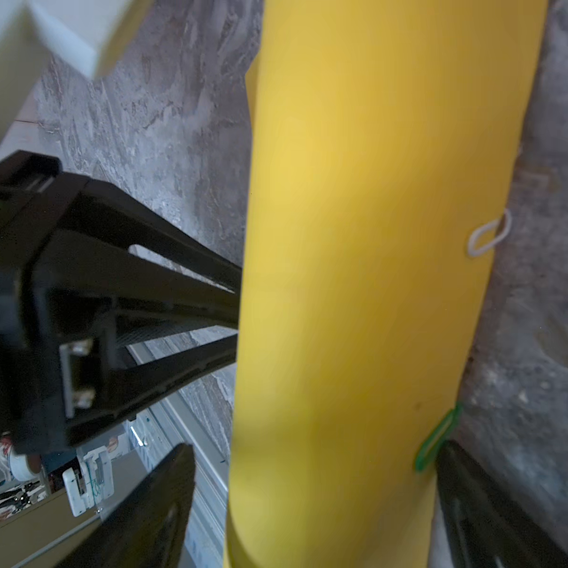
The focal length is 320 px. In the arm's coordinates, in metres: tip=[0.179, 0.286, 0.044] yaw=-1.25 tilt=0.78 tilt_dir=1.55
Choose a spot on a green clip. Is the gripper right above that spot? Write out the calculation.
Green clip: at (437, 438)
Where the gripper would land: (381, 409)
Offset right in the picture ≈ 0.026 m
Offset up in the picture ≈ 0.009 m (as if seen from straight overhead; perspective puts the point's pixel below the landing spot)
Picture right, in the arm's axes = (cos(yaw), sin(yaw)) = (cos(-1.25), sin(-1.25)) = (0.315, -0.949)
Picture up, in the arm's axes = (-sin(yaw), cos(yaw)) = (0.949, 0.315)
Move = offset right · picture right + offset up · picture up = 0.026 · (0.315, -0.949) + 0.009 · (0.949, 0.315) = (0.017, -0.022) m
Goal = tip + move = (0.179, 0.286) + (0.017, -0.022) = (0.196, 0.264) m
Length of the move = √(0.017² + (-0.022)²) = 0.028 m
Lined up (within 0.02 m)? 0.028 ≥ 0.02, so no
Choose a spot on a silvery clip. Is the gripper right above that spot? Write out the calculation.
Silvery clip: at (489, 238)
Where the gripper would land: (381, 409)
Offset right in the picture ≈ 0.033 m
Offset up in the picture ≈ 0.063 m
Picture right, in the arm's axes = (cos(yaw), sin(yaw)) = (cos(-1.25), sin(-1.25)) = (0.315, -0.949)
Picture up, in the arm's axes = (-sin(yaw), cos(yaw)) = (0.949, 0.315)
Move = offset right · picture right + offset up · picture up = 0.033 · (0.315, -0.949) + 0.063 · (0.949, 0.315) = (0.070, -0.011) m
Goal = tip + move = (0.179, 0.286) + (0.070, -0.011) = (0.249, 0.275) m
Length of the move = √(0.070² + (-0.011)²) = 0.071 m
Lined up (within 0.02 m)? 0.071 ≥ 0.02, so no
